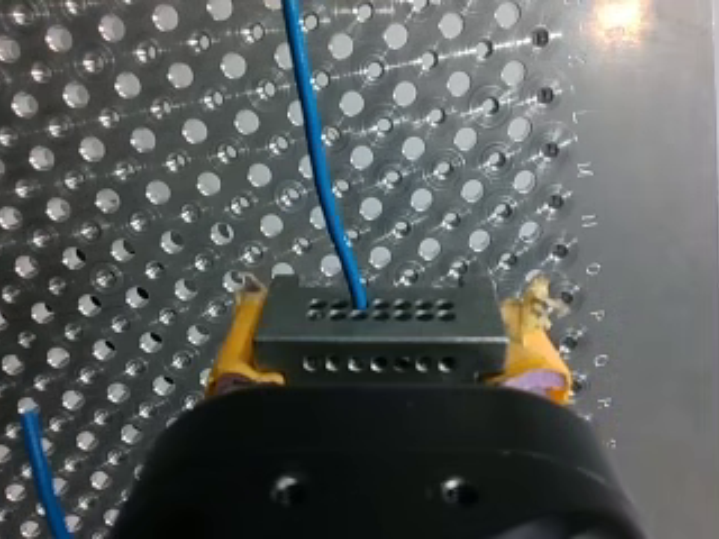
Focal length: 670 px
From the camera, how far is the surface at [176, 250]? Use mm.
Around 273 mm.

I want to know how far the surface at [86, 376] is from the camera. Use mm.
Around 291 mm.

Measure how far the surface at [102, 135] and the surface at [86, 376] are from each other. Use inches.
Around 4.1 in.

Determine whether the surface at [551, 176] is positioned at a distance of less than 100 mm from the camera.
No.

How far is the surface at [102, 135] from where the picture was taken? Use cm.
Around 26.0 cm.

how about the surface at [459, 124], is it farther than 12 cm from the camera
Yes.

